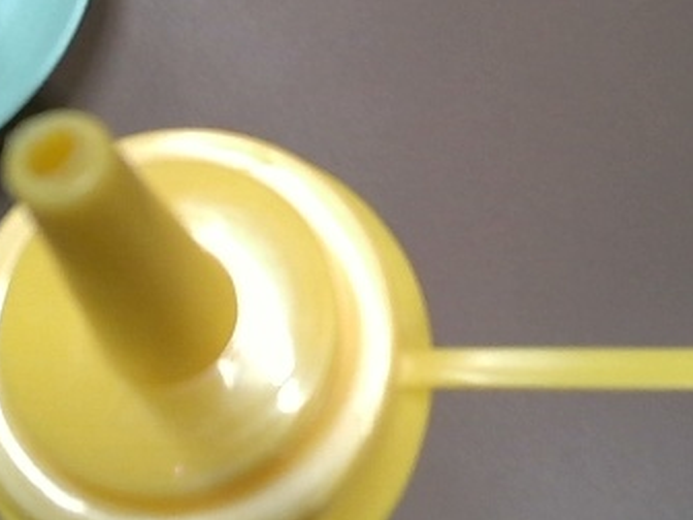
| which farther the surface at (x=252, y=85) or the surface at (x=36, y=164) | the surface at (x=252, y=85) |
| depth at the surface at (x=312, y=116) | 29.7 cm |
| camera range to the surface at (x=628, y=126) | 31.3 cm |
| range the surface at (x=91, y=79) to the surface at (x=493, y=238) | 16.1 cm |
| the surface at (x=91, y=79) observed depth | 28.6 cm |
